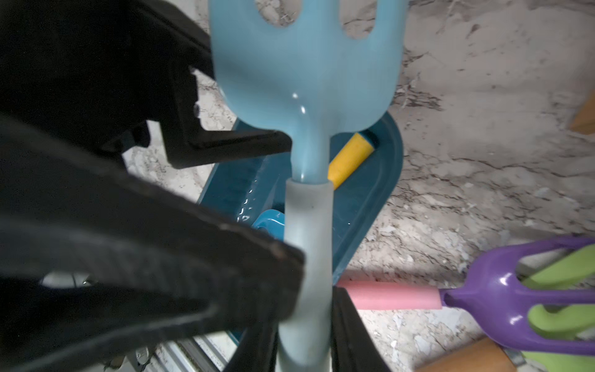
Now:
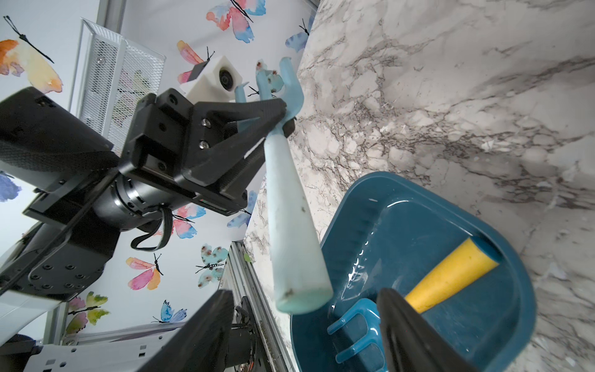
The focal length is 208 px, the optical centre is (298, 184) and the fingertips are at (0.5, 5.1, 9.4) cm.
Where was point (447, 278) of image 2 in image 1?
[339, 167]
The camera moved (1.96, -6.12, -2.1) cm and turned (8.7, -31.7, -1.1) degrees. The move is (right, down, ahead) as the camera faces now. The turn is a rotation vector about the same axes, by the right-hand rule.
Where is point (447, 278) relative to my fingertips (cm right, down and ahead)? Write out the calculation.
Same point in image 1: (339, 167)
Lens distortion: small, but non-square pixels can throw off triangulation
Estimated depth ≈ 18.2 cm
Right of the camera ≈ 13.0 cm
Down from the camera ≈ 7.7 cm
Offset = (right, down, depth) - fingertips = (13.0, 7.7, 18.2) - (0.5, 5.1, 9.4) = (12.5, 2.6, 8.8) cm
Between the fingers? no
